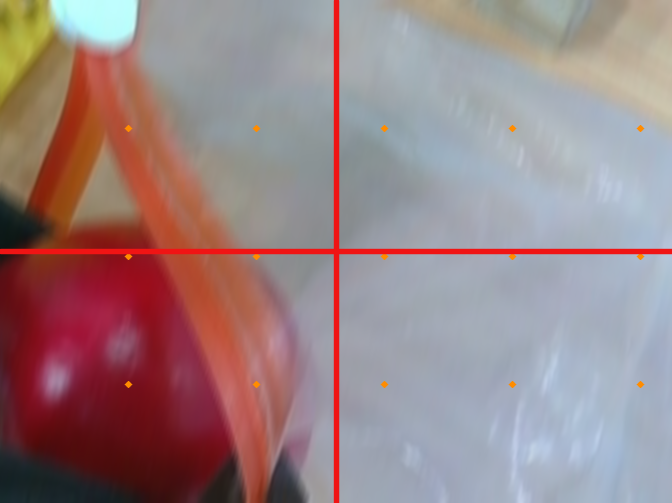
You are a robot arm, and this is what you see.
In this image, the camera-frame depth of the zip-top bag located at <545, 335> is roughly 32.3 cm.
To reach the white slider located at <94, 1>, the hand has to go left.
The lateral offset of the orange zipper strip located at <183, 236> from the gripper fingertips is 1.2 cm left.
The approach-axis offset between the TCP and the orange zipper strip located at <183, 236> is 2.4 cm.
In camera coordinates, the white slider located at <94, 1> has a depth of 14.1 cm.
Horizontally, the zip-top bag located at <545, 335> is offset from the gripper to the right.
